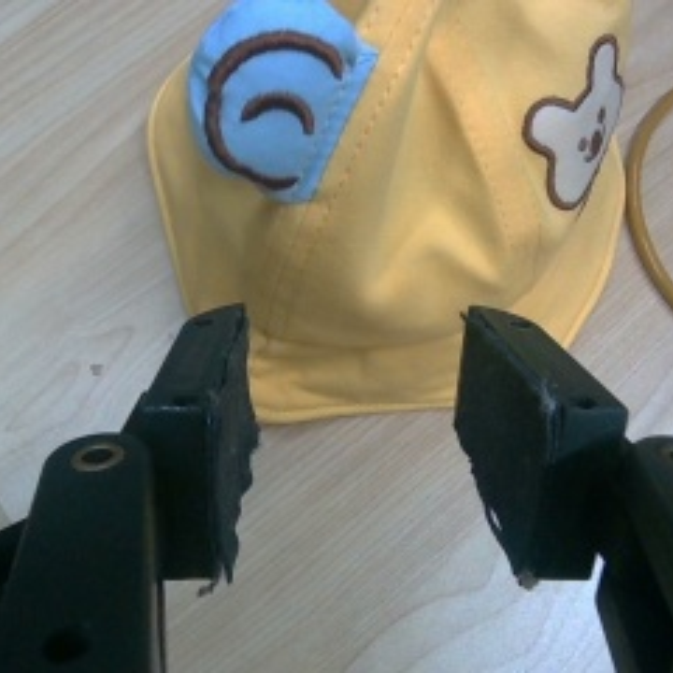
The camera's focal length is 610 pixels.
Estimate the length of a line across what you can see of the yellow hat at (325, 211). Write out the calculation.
Real span ≈ 18.9 cm
Edge pixels: (164, 211), (621, 211)
Span in the image = 621 − 164 = 457 px
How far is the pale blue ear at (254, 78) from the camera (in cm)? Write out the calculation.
Real span ≈ 3.6 cm
Edge pixels: (198, 53), (346, 121)
Span in the image = √((346 − 198)² + (121 − 53)²) = 163 px
Depth = focal length × real span / span in the image = 610 × 3.6 / 163 = 13.5 cm
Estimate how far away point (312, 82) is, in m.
0.132
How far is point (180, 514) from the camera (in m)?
0.078
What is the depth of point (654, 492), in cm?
6.5
